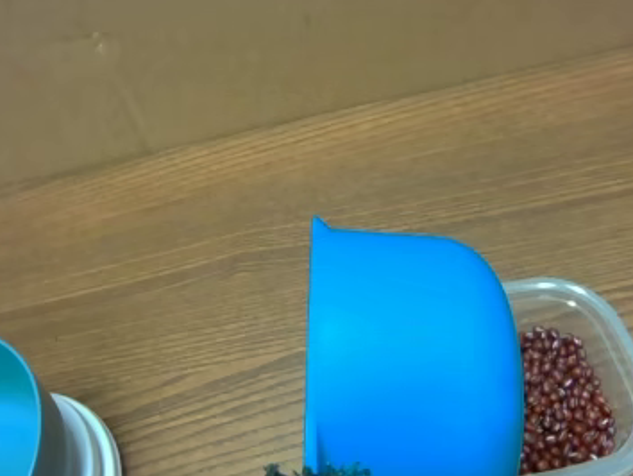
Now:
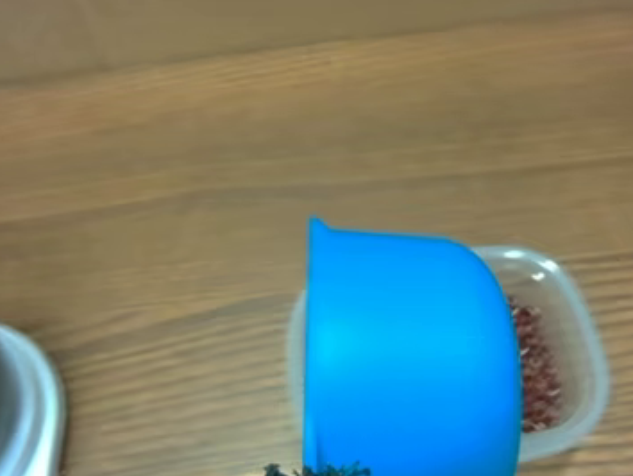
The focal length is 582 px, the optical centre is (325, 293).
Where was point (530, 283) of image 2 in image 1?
[569, 315]
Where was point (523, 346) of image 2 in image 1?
[567, 374]
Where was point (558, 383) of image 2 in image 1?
[609, 412]
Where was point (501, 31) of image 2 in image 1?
[518, 78]
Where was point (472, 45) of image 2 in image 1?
[491, 94]
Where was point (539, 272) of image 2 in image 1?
[573, 299]
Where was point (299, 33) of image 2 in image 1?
[324, 101]
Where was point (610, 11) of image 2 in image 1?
[624, 48]
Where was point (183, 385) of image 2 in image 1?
[234, 442]
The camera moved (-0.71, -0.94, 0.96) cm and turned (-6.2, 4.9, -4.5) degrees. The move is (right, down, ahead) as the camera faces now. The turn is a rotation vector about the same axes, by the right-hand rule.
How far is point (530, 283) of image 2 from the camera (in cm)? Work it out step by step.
Same point in image 1: (569, 315)
Lens distortion: small
With the camera's turn undone = (569, 315) rotated by (6.2, -4.9, 4.5) degrees = (512, 269)
Parallax in x = 512 − 530 = -18 px
Pixels from centre = 512 − 325 = 187 px
Depth = (focal length × move right − pixels from centre × move ahead) ÷ parallax = (582 × (-0.71) − 187 × 0.96) ÷ (-18) = (-413.22 − 179.52) ÷ (-18) = -592.74 ÷ (-18) = 32.9 cm
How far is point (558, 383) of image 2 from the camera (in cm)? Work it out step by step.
Same point in image 1: (609, 412)
Lens distortion: small
With the camera's turn undone = (609, 412) rotated by (6.2, -4.9, 4.5) degrees = (538, 363)
Parallax in x = 538 − 558 = -20 px
Pixels from centre = 538 − 325 = 213 px
Depth = (focal length × move right − pixels from centre × move ahead) ÷ parallax = (582 × (-0.71) − 213 × 0.96) ÷ (-20) = (-413.22 − 204.48) ÷ (-20) = -617.7 ÷ (-20) = 30.9 cm
